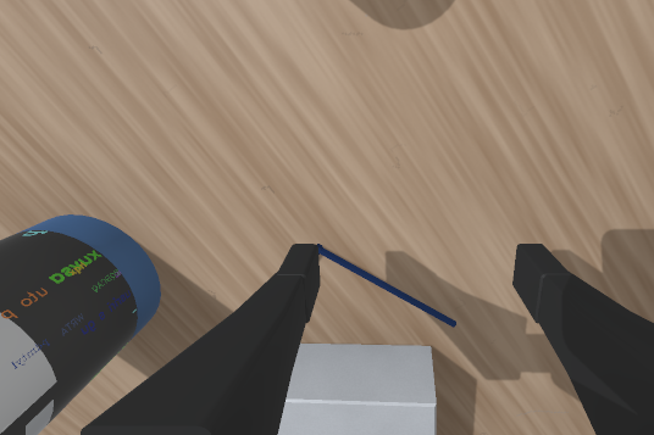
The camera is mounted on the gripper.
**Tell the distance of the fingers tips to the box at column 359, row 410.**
7.1 centimetres

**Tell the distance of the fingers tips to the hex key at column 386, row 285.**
4.5 centimetres

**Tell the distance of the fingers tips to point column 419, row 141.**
4.7 centimetres

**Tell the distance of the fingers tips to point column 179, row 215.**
10.4 centimetres

